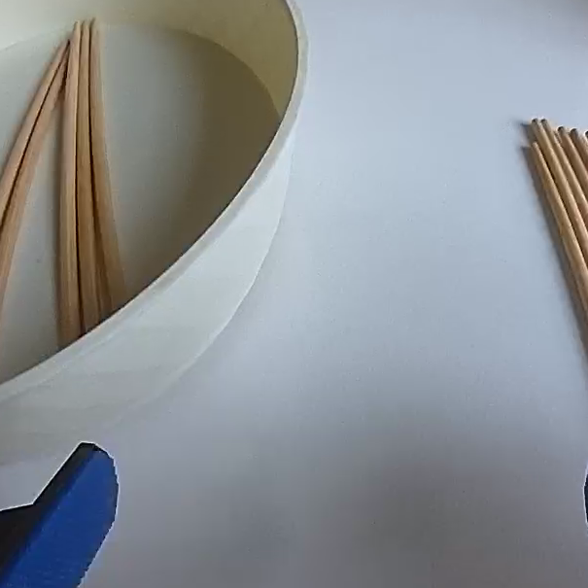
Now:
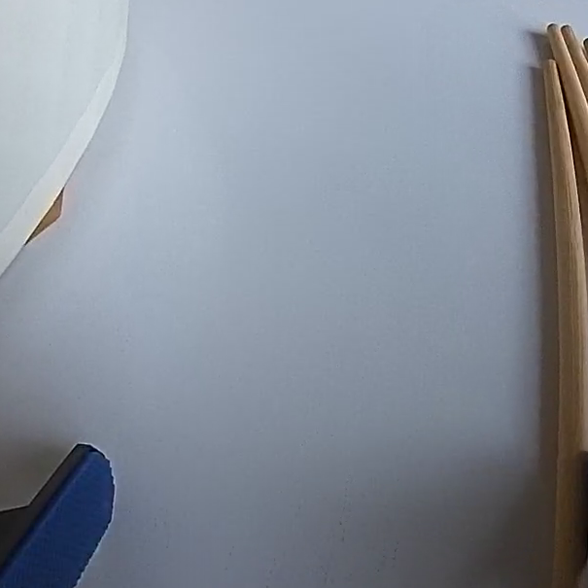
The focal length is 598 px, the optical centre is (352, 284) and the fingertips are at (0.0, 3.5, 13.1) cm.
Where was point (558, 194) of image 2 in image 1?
[552, 244]
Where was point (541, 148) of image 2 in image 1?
[540, 207]
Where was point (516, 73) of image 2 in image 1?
[512, 152]
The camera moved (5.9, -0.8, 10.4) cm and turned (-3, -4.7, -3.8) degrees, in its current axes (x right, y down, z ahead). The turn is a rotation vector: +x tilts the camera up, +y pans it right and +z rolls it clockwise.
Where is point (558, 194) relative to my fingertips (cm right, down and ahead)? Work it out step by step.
In image 1: (552, 244)
Lens distortion: small
Corrected for the turn = (552, 244) rotated by (3, 4.7, 3.8) degrees = (613, 226)
Disparity in x = 613 − 558 = 55 px
Pixels from centre = 613 − 352 = 261 px
Depth = (focal length × move right − pixels from centre × move ahead) ÷ disparity = (598 × 5.9 − 261 × 10.4) ÷ 55 = (3528.2 − 2714.4) ÷ 55 = 813.8 ÷ 55 = 14.8 cm
Right of the camera ≈ 5.4 cm
Down from the camera ≈ -2.4 cm
From the fingertips = (right, down, depth) − fingertips = (5.4, -2.4, 14.8) − (0.0, 3.5, 13.1) = (5.4, -5.9, 1.7) cm
Between the fingers? no
